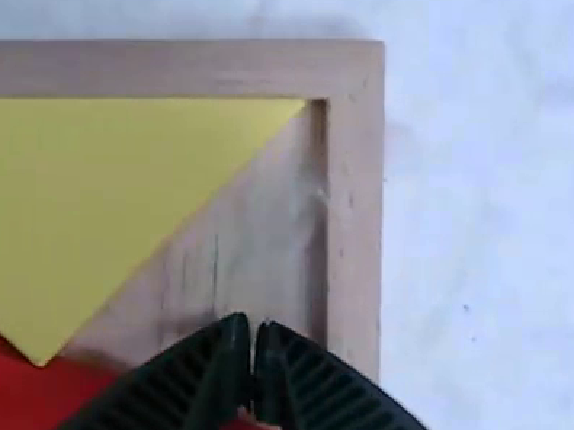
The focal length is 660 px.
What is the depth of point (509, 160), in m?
0.14
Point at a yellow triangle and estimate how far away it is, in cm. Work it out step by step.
Position in the image: (35, 201)
Edge pixels: (51, 99), (51, 356)
Size in pixels = 356 - 99 = 257 px
Physical size ≈ 5.4 cm
Distance = focal length * physical size / size in pixels = 660 * 5.4 / 257 = 13.9 cm
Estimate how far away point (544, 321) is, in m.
0.15
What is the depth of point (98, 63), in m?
0.13
